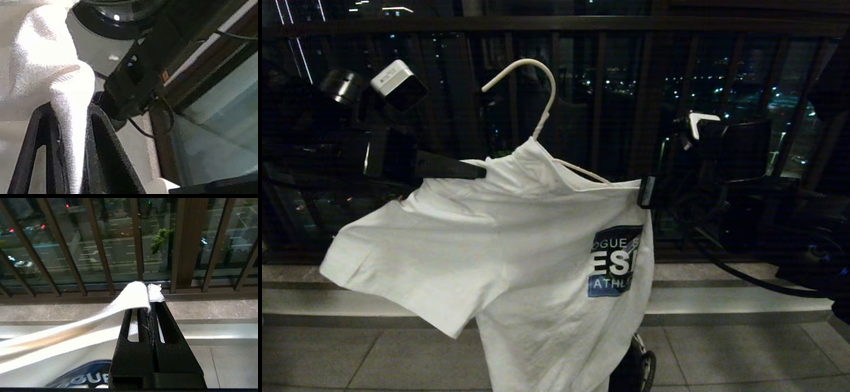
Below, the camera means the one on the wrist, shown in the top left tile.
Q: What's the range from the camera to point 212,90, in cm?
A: Looks like 179.4 cm.
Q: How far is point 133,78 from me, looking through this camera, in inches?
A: It's roughly 26.4 in from the lens.
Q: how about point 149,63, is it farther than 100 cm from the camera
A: No.
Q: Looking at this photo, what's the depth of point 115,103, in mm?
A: 701 mm from the camera.
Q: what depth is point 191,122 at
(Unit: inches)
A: It's 72.8 in away.
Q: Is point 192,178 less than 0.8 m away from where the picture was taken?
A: No.
